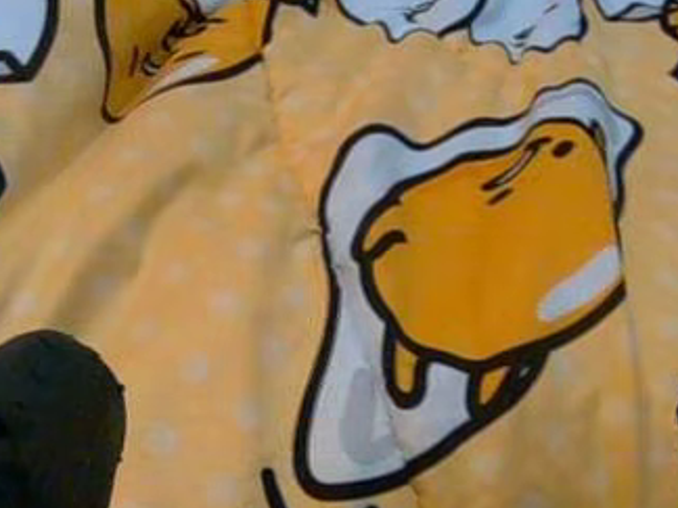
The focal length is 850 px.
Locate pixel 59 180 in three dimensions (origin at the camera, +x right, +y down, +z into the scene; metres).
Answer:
(-0.111, -0.029, 0.341)

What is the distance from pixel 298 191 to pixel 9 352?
279mm

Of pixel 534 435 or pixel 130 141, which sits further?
pixel 130 141

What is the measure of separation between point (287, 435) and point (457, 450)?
2.41 inches

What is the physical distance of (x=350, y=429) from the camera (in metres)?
0.30

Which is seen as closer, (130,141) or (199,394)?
(199,394)

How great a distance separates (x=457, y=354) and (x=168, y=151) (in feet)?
0.49

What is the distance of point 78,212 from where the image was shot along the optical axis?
12.90 inches

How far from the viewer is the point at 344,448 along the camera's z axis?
0.30 meters

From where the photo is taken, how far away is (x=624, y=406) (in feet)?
1.06

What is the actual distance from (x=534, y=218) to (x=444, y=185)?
0.04 m

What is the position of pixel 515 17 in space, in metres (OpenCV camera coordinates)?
(0.106, -0.142, 0.523)

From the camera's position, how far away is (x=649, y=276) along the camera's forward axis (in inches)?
14.10

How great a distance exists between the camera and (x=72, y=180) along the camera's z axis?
13.39 inches

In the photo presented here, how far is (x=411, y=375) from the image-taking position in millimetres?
312

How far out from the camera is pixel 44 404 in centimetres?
8.5

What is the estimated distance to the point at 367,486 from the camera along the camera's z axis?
292 millimetres

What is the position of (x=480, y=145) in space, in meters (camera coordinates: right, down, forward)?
(0.067, -0.051, 0.410)

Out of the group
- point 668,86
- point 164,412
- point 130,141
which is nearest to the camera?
point 164,412

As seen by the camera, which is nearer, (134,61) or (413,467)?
(413,467)

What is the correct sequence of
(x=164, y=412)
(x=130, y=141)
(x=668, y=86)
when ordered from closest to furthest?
(x=164, y=412) < (x=130, y=141) < (x=668, y=86)

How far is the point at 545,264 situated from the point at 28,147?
0.21 meters

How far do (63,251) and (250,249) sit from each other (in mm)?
70
